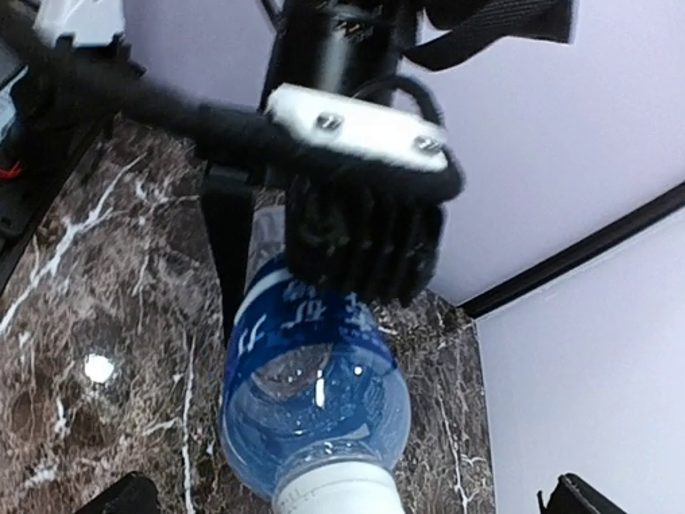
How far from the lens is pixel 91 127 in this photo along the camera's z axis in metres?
0.439

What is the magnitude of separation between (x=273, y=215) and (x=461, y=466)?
22.98 inches

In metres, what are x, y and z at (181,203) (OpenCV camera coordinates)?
(-0.178, -0.060, 0.489)

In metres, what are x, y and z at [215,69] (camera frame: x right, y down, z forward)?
(-0.161, -0.238, 0.539)

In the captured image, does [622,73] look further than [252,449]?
Yes

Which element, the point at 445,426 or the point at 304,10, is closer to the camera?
the point at 304,10

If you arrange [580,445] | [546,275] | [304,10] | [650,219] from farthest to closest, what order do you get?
[546,275] → [650,219] → [580,445] → [304,10]

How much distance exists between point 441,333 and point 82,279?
55.3 cm

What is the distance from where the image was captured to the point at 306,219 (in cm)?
9.5

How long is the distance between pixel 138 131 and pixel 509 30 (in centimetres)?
46.1

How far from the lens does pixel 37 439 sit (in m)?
0.275

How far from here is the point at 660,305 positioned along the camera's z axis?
605 mm

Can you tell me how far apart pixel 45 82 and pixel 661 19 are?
2.210ft

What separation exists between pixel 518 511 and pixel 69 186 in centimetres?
75.0

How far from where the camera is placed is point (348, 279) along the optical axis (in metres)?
0.098

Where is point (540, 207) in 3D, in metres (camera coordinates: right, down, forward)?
(0.319, -0.082, 0.699)

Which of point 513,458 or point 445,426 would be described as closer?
point 445,426

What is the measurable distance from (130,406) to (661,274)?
2.478ft

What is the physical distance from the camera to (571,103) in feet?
1.822

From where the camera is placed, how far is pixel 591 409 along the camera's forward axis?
61.8 cm

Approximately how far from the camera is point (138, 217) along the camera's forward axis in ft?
1.439

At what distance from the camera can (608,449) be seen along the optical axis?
561 millimetres

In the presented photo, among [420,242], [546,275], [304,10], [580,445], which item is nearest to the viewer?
[420,242]
